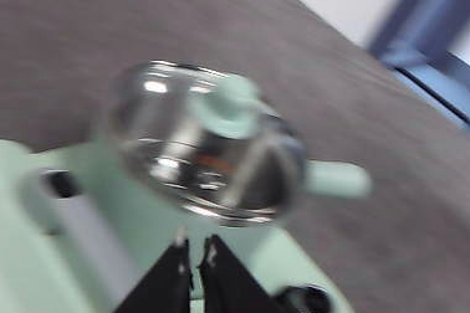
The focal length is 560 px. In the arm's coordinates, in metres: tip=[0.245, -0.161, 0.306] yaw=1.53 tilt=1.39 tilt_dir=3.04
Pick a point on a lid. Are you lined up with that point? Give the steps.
Lid: at (194, 131)
Going straight down, the gripper lands: below the image
Gap right in the image ≈ 0.036 m
Gap up in the image ≈ 0.238 m
Image right, in the arm's axes = (cos(yaw), sin(yaw)) = (cos(1.53), sin(1.53)) = (0.041, 0.999)
Image up, in the arm's axes = (-sin(yaw), cos(yaw)) = (-0.999, 0.041)
Move = gap right * image right + gap up * image up = 0.036 * (0.041, 0.999) + 0.238 * (-0.999, 0.041) = (-0.236, 0.046) m
Goal = tip + move = (0.245, -0.161) + (-0.236, 0.046) = (0.009, -0.115) m
Distance to move = sqrt((-0.236)^2 + 0.046^2) = 0.240 m
Lined up (within 0.02 m)? 0.240 >= 0.02, so no
